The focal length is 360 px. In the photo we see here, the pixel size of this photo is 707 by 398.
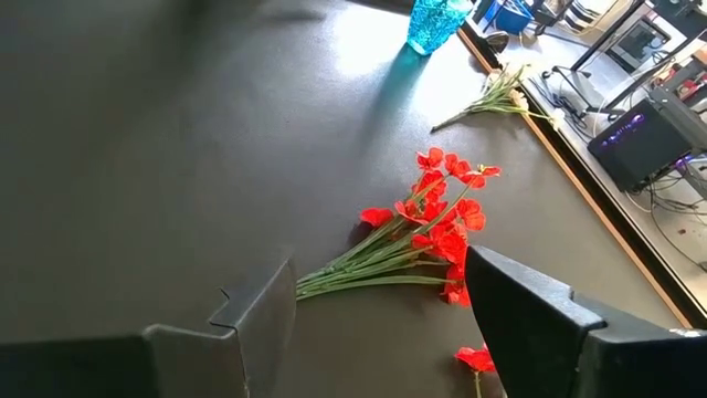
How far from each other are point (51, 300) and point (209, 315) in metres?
0.218

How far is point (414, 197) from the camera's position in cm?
33.2

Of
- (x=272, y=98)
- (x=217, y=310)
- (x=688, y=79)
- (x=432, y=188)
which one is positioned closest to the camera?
(x=217, y=310)

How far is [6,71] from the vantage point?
285mm

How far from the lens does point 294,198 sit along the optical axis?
32.3cm

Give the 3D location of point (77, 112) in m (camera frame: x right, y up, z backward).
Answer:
(-0.229, 0.071, -0.288)

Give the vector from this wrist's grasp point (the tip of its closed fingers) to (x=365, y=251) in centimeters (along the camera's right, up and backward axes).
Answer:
(-0.7, -2.6, -19.6)

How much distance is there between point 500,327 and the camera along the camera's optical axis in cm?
8.7

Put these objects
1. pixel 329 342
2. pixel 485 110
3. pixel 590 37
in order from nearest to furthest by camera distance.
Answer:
pixel 329 342
pixel 485 110
pixel 590 37

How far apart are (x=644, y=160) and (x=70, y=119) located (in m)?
3.510

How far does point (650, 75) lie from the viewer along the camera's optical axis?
10.345 feet

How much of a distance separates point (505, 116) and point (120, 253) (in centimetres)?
56.2

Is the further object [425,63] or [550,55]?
[550,55]

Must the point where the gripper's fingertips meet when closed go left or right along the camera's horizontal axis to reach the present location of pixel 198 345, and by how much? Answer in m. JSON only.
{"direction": "left", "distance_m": 0.032}

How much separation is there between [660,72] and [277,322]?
166.04 inches

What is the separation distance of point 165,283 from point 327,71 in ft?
1.079

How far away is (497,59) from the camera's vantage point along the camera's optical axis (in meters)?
0.700

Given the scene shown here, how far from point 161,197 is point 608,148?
3.535m

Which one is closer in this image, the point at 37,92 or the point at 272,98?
the point at 37,92

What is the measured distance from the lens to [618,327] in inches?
2.44

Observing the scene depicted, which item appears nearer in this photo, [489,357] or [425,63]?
[489,357]

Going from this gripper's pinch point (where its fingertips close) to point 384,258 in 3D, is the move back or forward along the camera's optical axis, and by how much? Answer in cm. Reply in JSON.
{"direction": "forward", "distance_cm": 19.6}

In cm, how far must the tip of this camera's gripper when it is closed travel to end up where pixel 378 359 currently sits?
18.9

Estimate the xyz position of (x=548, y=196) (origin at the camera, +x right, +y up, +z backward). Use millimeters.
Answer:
(264, 4, -501)

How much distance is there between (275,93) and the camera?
1.306 ft

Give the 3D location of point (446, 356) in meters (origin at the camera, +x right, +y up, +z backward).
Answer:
(0.071, -0.129, -0.292)

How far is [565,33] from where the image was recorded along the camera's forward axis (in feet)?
15.005
